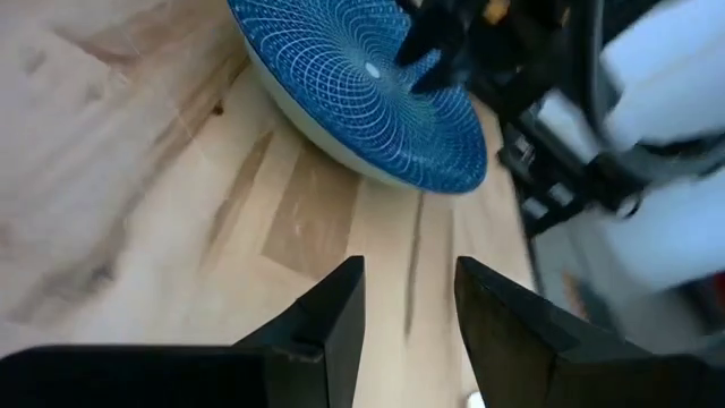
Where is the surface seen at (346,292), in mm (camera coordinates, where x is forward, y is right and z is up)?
(77, -4, -18)

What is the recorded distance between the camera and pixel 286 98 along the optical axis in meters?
0.190

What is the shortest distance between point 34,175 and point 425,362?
0.626 ft

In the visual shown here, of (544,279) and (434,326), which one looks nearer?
(434,326)

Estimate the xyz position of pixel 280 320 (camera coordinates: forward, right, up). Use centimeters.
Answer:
(6.6, -1.5, -2.0)

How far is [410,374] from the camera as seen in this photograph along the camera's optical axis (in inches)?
7.35

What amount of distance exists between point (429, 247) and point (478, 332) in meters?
0.172

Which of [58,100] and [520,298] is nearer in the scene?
[520,298]

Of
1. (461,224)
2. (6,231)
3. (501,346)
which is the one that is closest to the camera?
(501,346)

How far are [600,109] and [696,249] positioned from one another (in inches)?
110.54

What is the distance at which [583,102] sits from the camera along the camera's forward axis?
18.7cm

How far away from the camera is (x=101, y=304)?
0.122 metres

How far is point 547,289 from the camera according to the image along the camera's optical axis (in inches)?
12.96

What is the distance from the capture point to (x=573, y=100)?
7.36 inches

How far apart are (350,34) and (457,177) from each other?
143mm

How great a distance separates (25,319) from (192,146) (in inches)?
3.75

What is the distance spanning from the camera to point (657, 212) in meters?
2.381

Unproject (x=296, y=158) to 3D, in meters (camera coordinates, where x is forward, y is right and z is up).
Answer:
(0.219, -0.041, 0.030)

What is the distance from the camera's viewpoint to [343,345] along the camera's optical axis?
7.1cm

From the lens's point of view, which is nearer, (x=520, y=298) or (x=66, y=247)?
(x=520, y=298)

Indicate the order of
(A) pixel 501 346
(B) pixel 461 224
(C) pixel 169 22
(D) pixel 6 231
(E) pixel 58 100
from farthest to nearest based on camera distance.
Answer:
1. (B) pixel 461 224
2. (C) pixel 169 22
3. (E) pixel 58 100
4. (D) pixel 6 231
5. (A) pixel 501 346

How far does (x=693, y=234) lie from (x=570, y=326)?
9.688 ft

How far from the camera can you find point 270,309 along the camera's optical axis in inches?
6.26
